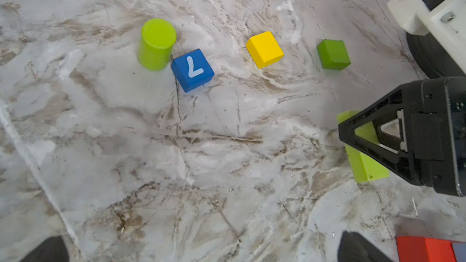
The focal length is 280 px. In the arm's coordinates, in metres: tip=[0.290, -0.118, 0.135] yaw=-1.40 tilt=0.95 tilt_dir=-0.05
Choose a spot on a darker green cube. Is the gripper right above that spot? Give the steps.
Darker green cube: pixel (333, 54)
Spot straight below the gripper: (151, 248)
Gap right in the image ≈ 0.193 m
Gap up in the image ≈ 0.185 m
Image right, in the arm's axes = (cos(yaw), sin(yaw)) = (cos(-1.40), sin(-1.40)) = (0.170, -0.985)
Image up, in the arm's axes = (-sin(yaw), cos(yaw)) = (0.985, 0.170)
Move = gap right * image right + gap up * image up = 0.193 * (0.170, -0.985) + 0.185 * (0.985, 0.170) = (0.215, -0.159) m
Target = tip + move = (0.290, -0.118) + (0.215, -0.159) = (0.505, -0.277) m
Length of the move = sqrt(0.215^2 + (-0.159)^2) = 0.267 m
Lined up (within 0.02 m)? 0.267 >= 0.02, so no
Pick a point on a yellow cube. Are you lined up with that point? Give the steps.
Yellow cube: pixel (263, 48)
Spot straight below the gripper: (151, 248)
Gap right in the image ≈ 0.102 m
Gap up in the image ≈ 0.175 m
Image right, in the arm's axes = (cos(yaw), sin(yaw)) = (cos(-1.40), sin(-1.40)) = (0.170, -0.985)
Image up, in the arm's axes = (-sin(yaw), cos(yaw)) = (0.985, 0.170)
Move = gap right * image right + gap up * image up = 0.102 * (0.170, -0.985) + 0.175 * (0.985, 0.170) = (0.190, -0.071) m
Target = tip + move = (0.290, -0.118) + (0.190, -0.071) = (0.480, -0.189) m
Length of the move = sqrt(0.190^2 + (-0.071)^2) = 0.203 m
Lined up (within 0.02 m)? 0.203 >= 0.02, so no
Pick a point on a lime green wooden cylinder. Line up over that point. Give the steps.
Lime green wooden cylinder: pixel (156, 43)
Spot straight below the gripper: (151, 248)
Gap right in the image ≈ -0.013 m
Gap up in the image ≈ 0.143 m
Image right, in the arm's axes = (cos(yaw), sin(yaw)) = (cos(-1.40), sin(-1.40)) = (0.170, -0.985)
Image up, in the arm's axes = (-sin(yaw), cos(yaw)) = (0.985, 0.170)
Move = gap right * image right + gap up * image up = -0.013 * (0.170, -0.985) + 0.143 * (0.985, 0.170) = (0.139, 0.037) m
Target = tip + move = (0.290, -0.118) + (0.139, 0.037) = (0.429, -0.081) m
Length of the move = sqrt(0.139^2 + 0.037^2) = 0.144 m
Lined up to begin with (within 0.02 m)? 0.144 >= 0.02, so no
